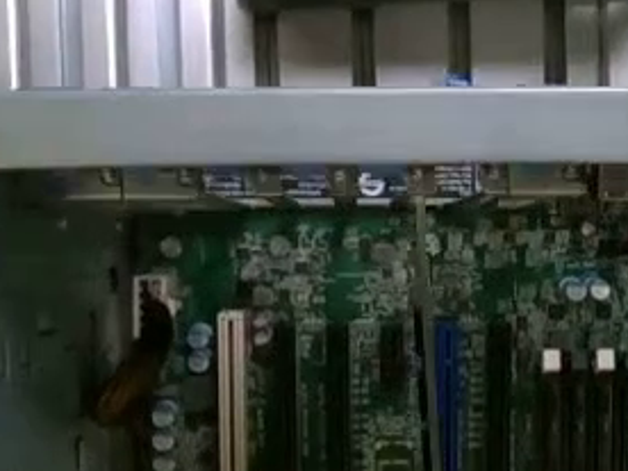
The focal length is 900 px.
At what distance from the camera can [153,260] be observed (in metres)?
0.355

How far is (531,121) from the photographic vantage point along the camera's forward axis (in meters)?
0.198

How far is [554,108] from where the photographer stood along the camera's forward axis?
19.8 cm

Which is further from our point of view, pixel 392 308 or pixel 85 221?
pixel 392 308

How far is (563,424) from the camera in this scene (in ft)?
1.132

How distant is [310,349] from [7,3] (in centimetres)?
18.6

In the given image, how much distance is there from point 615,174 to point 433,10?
4.05 inches

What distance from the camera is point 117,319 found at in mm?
343

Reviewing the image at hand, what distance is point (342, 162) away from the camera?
200 mm

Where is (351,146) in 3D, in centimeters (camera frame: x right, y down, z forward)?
(0.9, -1.9, 19.9)

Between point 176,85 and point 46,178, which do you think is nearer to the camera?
point 46,178

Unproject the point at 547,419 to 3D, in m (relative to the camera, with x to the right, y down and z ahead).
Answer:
(0.092, 0.072, 0.343)

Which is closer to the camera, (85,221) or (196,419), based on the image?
(85,221)

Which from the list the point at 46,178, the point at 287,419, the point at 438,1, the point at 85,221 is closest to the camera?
the point at 46,178

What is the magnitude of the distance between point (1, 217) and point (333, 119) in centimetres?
9.2

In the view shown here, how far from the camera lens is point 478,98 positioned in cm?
19.8

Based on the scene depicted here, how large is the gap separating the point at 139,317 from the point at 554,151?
19.3cm

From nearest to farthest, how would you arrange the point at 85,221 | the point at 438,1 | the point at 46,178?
the point at 46,178 < the point at 85,221 < the point at 438,1

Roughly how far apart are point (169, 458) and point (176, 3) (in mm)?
183

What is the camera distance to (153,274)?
0.347 m

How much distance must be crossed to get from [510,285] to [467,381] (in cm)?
4.2

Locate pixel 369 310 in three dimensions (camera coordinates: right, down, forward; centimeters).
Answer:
(2.2, 3.0, 35.2)

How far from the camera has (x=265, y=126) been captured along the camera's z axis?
200mm
